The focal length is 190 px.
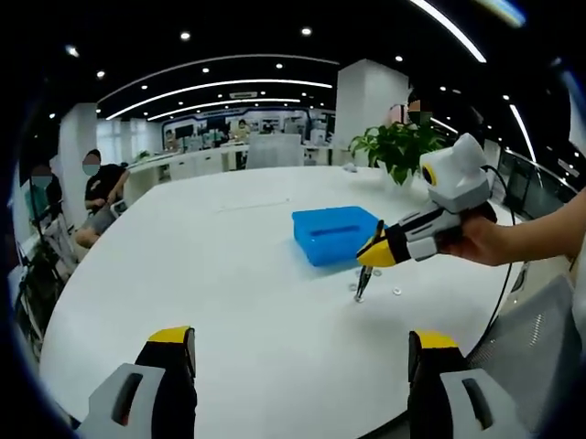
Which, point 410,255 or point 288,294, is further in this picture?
point 288,294

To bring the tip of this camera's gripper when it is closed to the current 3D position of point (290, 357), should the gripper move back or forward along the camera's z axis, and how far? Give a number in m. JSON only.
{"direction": "forward", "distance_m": 0.077}

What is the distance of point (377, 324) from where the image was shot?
231mm

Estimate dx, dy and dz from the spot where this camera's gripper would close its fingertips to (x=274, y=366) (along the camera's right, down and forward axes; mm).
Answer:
(-36, 88, 65)

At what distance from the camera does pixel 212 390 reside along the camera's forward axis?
142mm

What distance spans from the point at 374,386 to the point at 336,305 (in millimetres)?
130

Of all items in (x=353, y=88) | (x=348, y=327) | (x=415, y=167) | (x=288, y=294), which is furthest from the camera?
(x=353, y=88)

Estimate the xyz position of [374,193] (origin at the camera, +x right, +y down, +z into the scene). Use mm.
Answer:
(288, -171, 724)

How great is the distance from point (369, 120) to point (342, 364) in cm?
294.6

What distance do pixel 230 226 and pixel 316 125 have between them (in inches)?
209.32

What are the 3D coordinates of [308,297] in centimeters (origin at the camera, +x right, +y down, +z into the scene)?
(0.8, 9.1, 27.5)

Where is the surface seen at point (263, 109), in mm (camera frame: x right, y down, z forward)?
(-1083, -3453, 4360)

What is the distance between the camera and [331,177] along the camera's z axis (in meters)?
0.894

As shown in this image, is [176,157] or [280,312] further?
[176,157]

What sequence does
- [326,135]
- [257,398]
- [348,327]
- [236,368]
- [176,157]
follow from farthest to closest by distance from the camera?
[326,135], [176,157], [348,327], [236,368], [257,398]

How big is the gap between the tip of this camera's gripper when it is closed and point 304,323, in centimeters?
13.2

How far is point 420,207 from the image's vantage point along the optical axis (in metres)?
0.629

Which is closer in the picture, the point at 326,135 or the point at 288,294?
the point at 288,294

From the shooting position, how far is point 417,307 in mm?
249

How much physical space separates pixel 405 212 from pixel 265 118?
202.30 inches

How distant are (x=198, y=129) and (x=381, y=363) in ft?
18.213

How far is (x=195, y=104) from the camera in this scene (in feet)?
12.445

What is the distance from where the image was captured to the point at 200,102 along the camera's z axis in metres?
3.806

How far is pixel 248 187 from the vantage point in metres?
0.725

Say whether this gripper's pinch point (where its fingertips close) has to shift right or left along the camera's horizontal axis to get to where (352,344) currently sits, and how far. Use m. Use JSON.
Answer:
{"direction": "right", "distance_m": 0.057}

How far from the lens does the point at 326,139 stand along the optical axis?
3075mm

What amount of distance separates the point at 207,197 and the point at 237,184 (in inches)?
6.75
